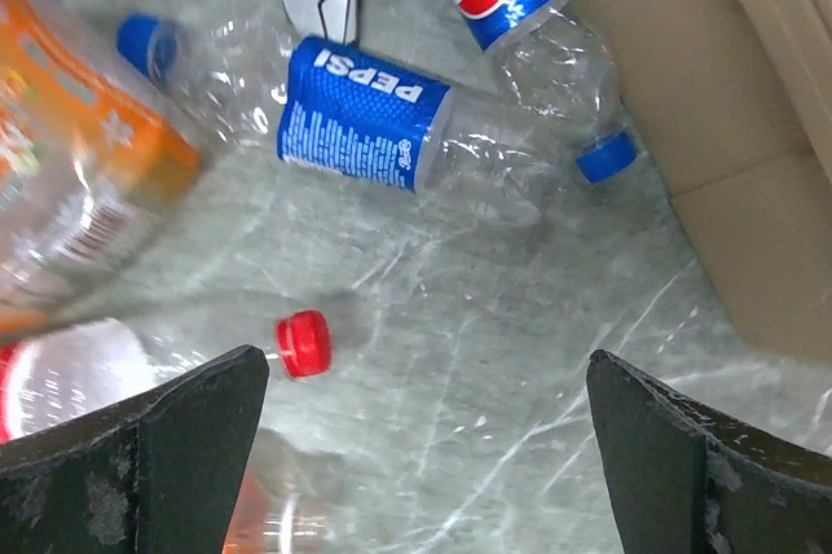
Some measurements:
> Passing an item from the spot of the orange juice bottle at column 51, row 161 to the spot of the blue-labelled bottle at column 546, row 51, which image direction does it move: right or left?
right
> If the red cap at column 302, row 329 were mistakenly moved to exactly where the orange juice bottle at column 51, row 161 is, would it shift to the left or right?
left
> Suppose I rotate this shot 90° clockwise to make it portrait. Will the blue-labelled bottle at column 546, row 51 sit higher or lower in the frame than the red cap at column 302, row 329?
lower
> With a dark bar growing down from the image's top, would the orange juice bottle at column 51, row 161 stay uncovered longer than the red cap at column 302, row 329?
no
